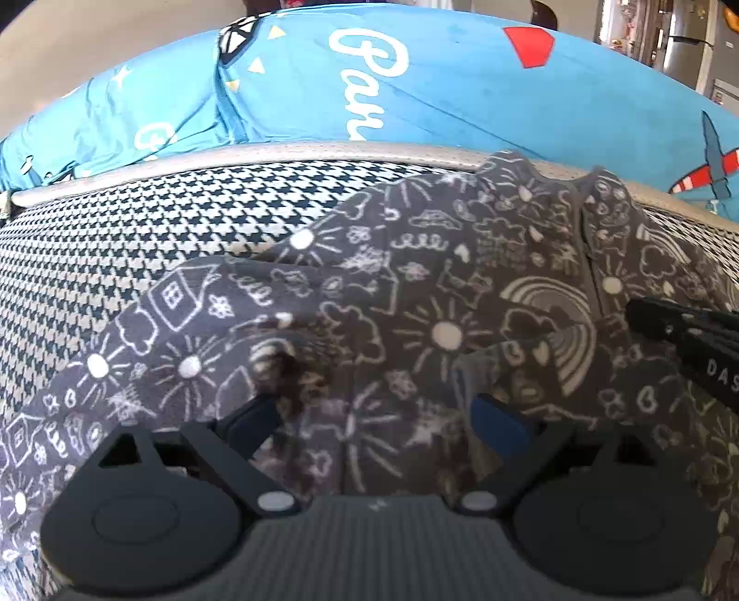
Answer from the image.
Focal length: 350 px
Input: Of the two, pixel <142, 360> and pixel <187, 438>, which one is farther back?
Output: pixel <142, 360>
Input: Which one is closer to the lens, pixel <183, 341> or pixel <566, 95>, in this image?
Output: pixel <183, 341>
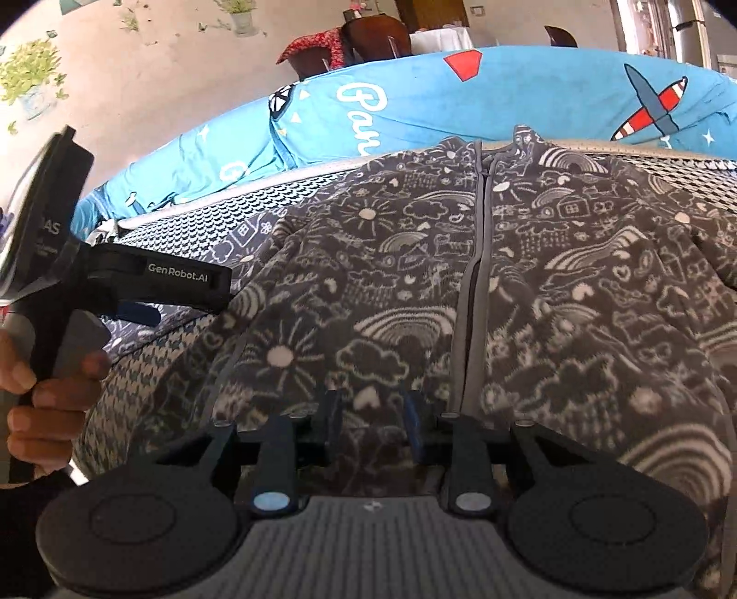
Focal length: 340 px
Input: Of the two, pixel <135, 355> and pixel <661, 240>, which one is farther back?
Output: pixel <135, 355>
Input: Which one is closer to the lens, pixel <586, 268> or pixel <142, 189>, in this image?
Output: pixel <586, 268>
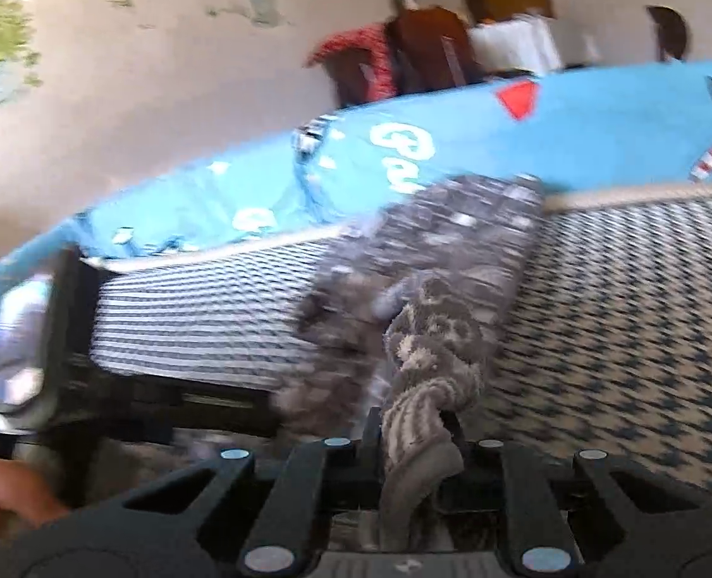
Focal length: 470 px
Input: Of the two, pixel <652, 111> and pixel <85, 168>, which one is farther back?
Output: pixel <85, 168>
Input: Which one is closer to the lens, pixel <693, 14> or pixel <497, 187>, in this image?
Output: pixel <497, 187>
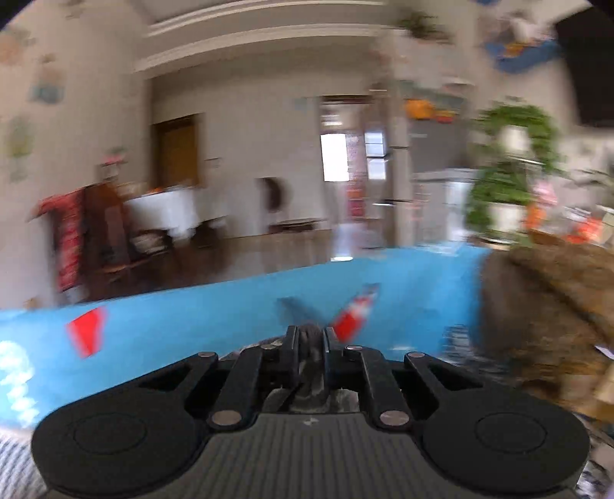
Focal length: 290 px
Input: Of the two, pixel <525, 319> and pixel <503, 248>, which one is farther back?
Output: pixel <503, 248>
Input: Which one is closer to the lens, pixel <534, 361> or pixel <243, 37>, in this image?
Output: pixel <534, 361>
